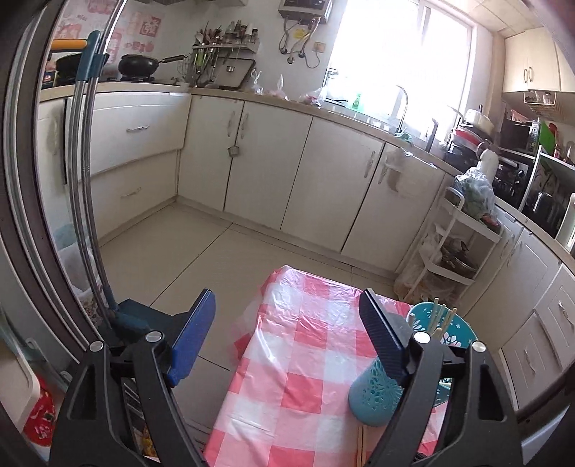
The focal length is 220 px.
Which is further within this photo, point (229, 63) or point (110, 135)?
point (229, 63)

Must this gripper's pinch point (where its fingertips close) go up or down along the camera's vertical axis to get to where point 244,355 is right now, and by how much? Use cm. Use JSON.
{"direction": "down", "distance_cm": 13.4}

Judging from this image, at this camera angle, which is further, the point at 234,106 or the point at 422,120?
the point at 422,120

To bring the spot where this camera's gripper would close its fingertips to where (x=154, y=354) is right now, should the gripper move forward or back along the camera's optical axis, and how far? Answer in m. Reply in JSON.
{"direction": "back", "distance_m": 0.070}

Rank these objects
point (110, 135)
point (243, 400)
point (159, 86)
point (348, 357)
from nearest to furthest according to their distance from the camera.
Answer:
point (243, 400)
point (348, 357)
point (110, 135)
point (159, 86)

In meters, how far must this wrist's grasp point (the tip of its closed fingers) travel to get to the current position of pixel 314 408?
0.220

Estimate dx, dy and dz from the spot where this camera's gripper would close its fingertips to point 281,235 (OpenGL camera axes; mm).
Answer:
(-28, 24, -1171)

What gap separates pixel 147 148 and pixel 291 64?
1144mm

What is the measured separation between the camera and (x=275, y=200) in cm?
120.5

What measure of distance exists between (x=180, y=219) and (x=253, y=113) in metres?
0.749

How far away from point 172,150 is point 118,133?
44.4 cm

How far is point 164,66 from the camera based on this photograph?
45.34 inches

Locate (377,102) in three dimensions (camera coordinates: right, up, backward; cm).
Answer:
(67.3, 95.8, -131.7)

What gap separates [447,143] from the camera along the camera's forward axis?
4.060 ft

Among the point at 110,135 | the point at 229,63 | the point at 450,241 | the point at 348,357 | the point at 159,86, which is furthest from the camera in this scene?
the point at 229,63

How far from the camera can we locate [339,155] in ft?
3.329

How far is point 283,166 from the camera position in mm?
1107

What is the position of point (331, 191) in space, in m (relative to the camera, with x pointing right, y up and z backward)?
(0.231, 0.213, -1.103)

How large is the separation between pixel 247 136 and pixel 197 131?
1.058ft

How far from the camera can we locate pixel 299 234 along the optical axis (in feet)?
4.160

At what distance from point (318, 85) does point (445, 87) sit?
1029 mm

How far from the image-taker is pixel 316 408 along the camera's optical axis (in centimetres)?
22.3

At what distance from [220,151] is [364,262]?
104.6 centimetres

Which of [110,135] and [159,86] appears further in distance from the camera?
[159,86]

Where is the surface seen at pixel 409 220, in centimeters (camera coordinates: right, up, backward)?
(65.8, 7.1, -104.9)

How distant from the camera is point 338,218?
115.6cm

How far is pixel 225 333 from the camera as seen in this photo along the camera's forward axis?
28.95 inches
